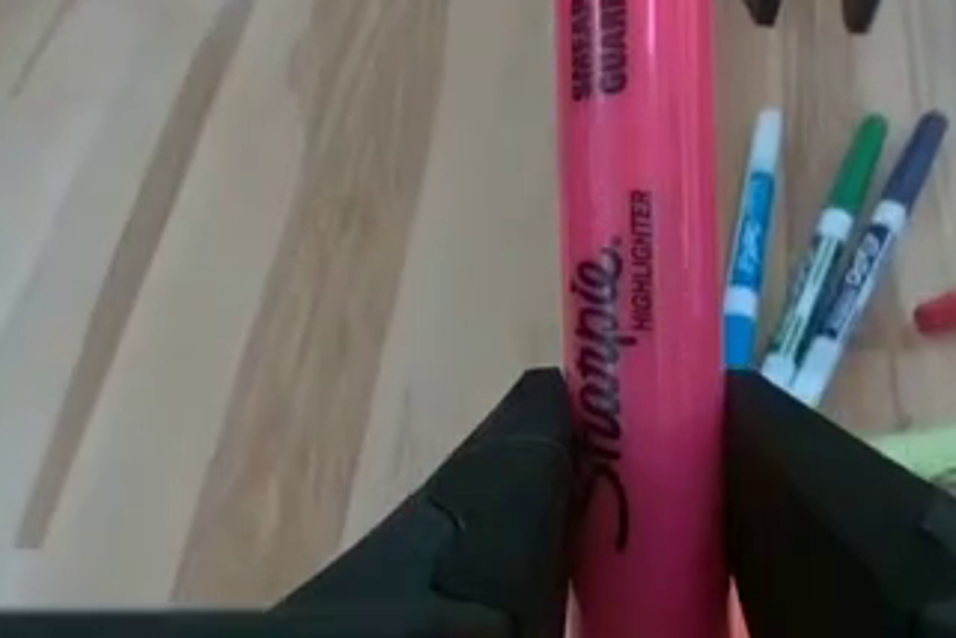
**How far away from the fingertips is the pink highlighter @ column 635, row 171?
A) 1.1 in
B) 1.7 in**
A

